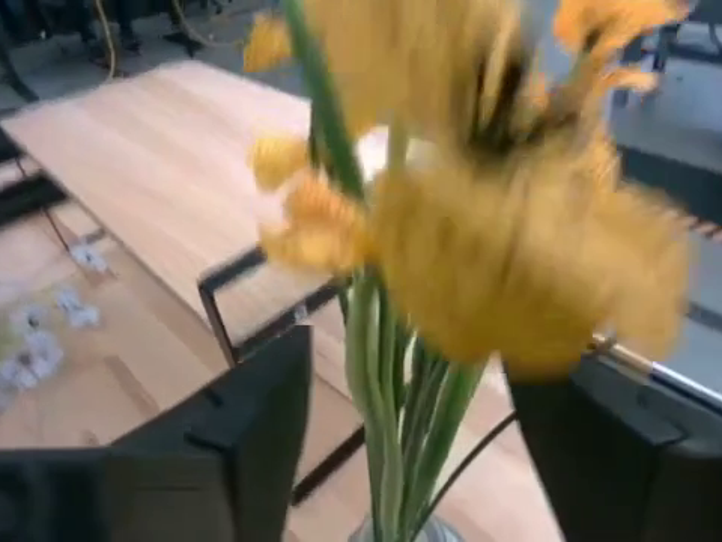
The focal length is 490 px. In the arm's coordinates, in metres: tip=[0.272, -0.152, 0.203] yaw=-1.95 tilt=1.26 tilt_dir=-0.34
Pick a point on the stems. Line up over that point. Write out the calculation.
Stems: at (391, 378)
Going straight down, the gripper lands at: (424, 382)
Error right in the image: about -0.008 m
Error up in the image: about 0.002 m
Image right, in the arm's axes = (cos(yaw), sin(yaw)) = (cos(-1.95), sin(-1.95)) = (-0.370, -0.929)
Image up, in the arm's axes = (-sin(yaw), cos(yaw)) = (0.929, -0.370)
Move = error right * image right + error up * image up = -0.008 * (-0.370, -0.929) + 0.002 * (0.929, -0.370) = (0.005, 0.007) m
Goal = tip + move = (0.272, -0.152) + (0.005, 0.007) = (0.277, -0.145) m
Distance to move = sqrt(0.005^2 + 0.007^2) = 0.009 m
Already lined up (within 0.02 m)? 0.009 < 0.02, so yes
